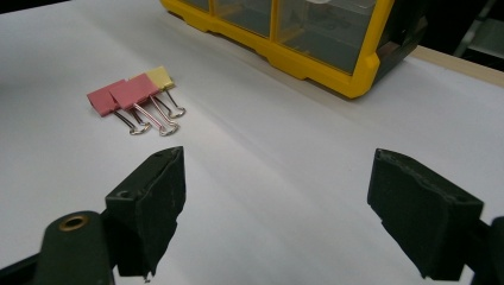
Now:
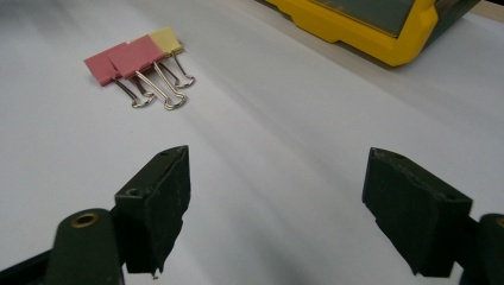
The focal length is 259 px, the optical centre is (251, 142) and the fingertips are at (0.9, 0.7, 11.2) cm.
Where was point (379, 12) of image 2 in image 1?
[337, 56]
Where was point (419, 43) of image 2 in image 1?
[368, 80]
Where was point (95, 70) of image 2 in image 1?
[96, 103]
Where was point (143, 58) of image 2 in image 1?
[140, 92]
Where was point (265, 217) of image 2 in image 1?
[255, 228]
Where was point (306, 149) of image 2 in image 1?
[284, 167]
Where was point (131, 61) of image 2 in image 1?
[129, 94]
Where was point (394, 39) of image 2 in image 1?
[349, 77]
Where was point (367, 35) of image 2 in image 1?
[329, 73]
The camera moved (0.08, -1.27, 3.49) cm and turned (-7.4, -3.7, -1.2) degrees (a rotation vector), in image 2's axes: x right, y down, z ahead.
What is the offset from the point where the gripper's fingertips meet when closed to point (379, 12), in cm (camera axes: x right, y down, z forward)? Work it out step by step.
Match in image 1: (337, 56)
Lens distortion: small, but the point shifts too little to triangulate reliably
Depth by eye ≈ 22.6 cm
Right of the camera ≈ 11.3 cm
Down from the camera ≈ -11.5 cm
Offset = (right, down, depth) − fingertips = (11.3, -11.5, 22.6) − (0.9, 0.7, 11.2) = (10.4, -12.2, 11.4) cm
Is that point where the fingertips would close? no
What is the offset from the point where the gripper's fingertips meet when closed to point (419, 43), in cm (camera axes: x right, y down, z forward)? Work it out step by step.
Match in image 1: (368, 80)
Lens distortion: small
Without the rotation = (368, 80) rotated by (7.4, 3.7, 1.2) degrees = (396, 43)
Parallax in x = 396 − 419 = -23 px
Pixels from centre = 396 − 251 = 145 px
Depth = (focal length × move right − pixels from centre × move ahead) ÷ parallax = (259 × 0.08 − 145 × 3.49) ÷ (-23) = (20.72 − 506.05) ÷ (-23) = -485.33 ÷ (-23) = 21.1 cm
Right of the camera ≈ 13.8 cm
Down from the camera ≈ -8.2 cm
Offset = (right, down, depth) − fingertips = (13.8, -8.2, 21.1) − (0.9, 0.7, 11.2) = (12.9, -8.9, 9.9) cm
Is that point where the fingertips would close? no
